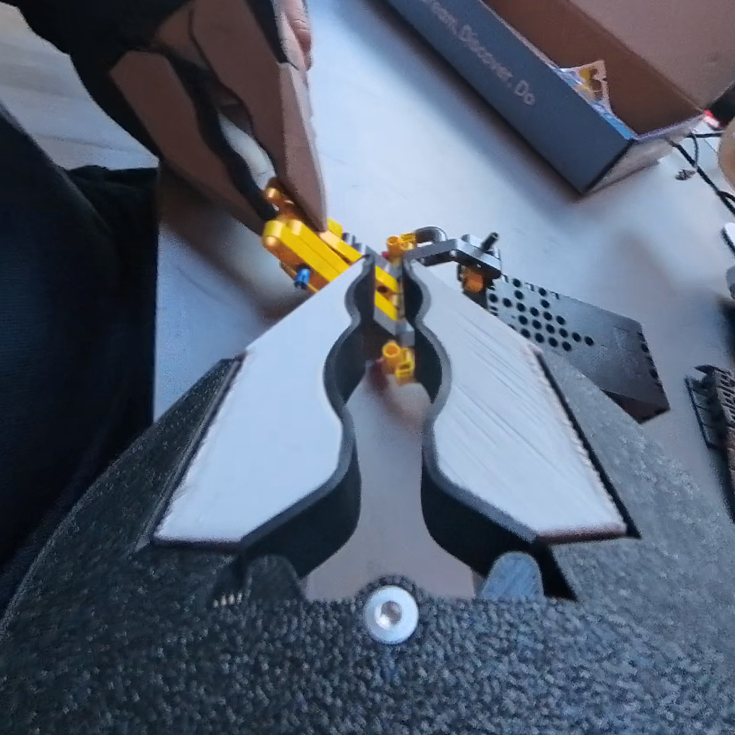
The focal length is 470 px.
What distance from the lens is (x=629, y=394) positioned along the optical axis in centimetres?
22.4

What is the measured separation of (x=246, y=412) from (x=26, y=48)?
1597 millimetres

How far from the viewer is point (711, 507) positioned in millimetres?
69

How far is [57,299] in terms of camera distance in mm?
178

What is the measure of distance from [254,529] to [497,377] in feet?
0.165

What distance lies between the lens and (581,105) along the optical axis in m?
0.335

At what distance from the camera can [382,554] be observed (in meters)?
0.171

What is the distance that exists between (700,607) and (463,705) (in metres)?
0.032

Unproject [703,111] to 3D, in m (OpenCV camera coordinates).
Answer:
(0.358, -0.273, 0.451)

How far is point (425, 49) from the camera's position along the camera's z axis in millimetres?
406

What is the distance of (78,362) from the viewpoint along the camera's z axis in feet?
0.598

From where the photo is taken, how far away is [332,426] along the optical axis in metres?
0.082

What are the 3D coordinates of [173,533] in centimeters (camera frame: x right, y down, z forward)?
(-2.6, 2.2, 6.9)

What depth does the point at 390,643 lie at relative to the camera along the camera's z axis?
0.055 metres

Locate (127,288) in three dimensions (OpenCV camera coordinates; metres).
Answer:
(-0.107, -0.038, 0.216)

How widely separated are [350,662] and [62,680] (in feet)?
0.100
